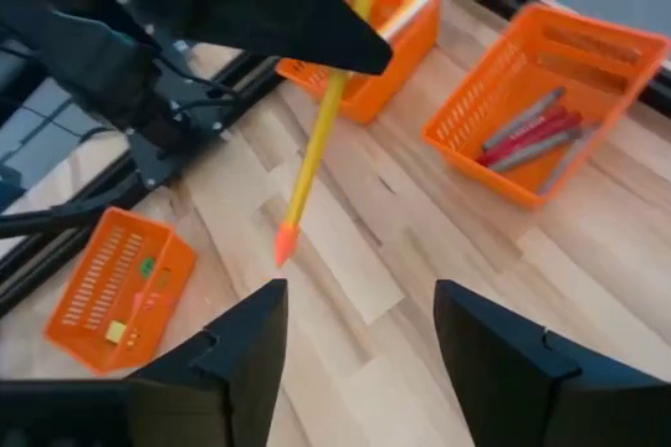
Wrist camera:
**Question:** A person faces the camera. To push the red crayon at (569, 119) toward the long yellow pencil at (337, 80), which way should they slide it, their left or right?
Options: right | left
**Answer:** right

**Question:** After a left-right flip of the image, is the long yellow pencil at (337, 80) to the left or right of the red crayon at (569, 119)?
Options: right | left
**Answer:** right

**Question:** Suppose someone insists the long yellow pencil at (337, 80) is not farther from the camera than the red crayon at (569, 119). Are they wrong or right?
Options: right | wrong
**Answer:** right

